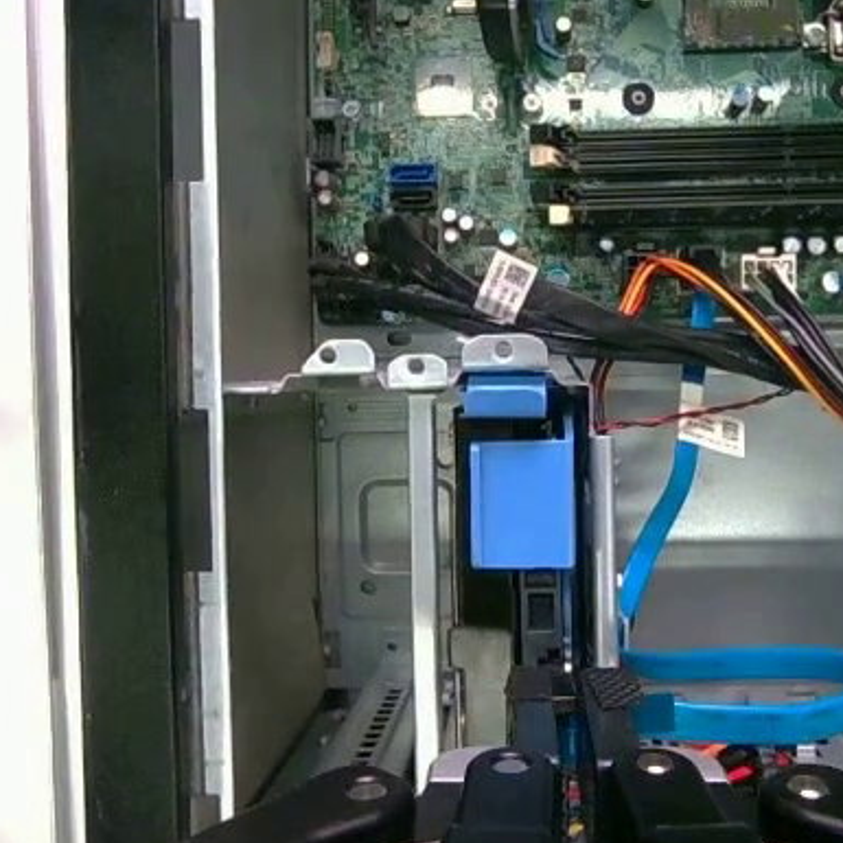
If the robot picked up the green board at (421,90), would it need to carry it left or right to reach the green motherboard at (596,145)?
Right

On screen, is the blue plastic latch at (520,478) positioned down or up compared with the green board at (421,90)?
Down

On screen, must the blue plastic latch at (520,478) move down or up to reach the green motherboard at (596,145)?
Up

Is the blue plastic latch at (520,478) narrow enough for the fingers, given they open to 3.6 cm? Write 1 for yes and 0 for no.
1

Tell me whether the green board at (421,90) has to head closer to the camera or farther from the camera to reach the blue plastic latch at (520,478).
Closer

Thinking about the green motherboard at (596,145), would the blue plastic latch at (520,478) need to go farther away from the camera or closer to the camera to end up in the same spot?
Farther

